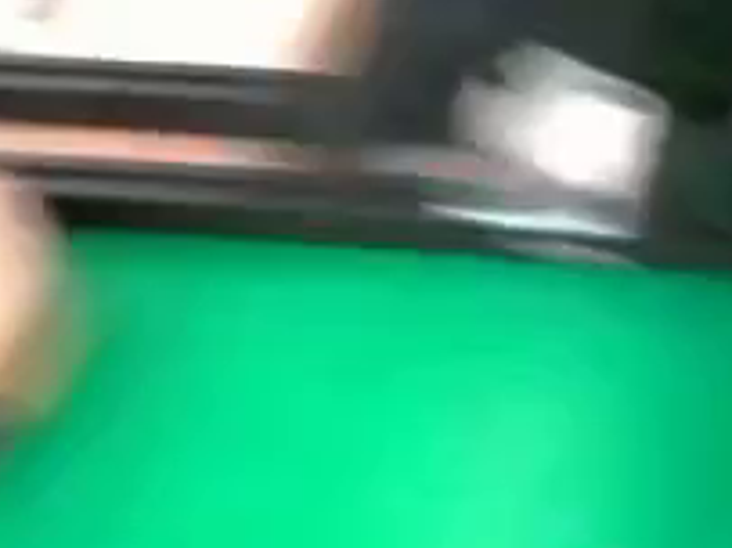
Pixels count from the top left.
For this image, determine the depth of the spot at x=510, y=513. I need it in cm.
33.7 centimetres
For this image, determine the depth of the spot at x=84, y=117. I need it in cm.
49.0 centimetres
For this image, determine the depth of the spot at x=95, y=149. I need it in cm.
47.6 centimetres
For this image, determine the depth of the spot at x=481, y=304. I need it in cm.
39.2 centimetres
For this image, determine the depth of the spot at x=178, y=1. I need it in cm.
54.3 centimetres
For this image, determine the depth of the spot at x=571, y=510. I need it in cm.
33.2 centimetres
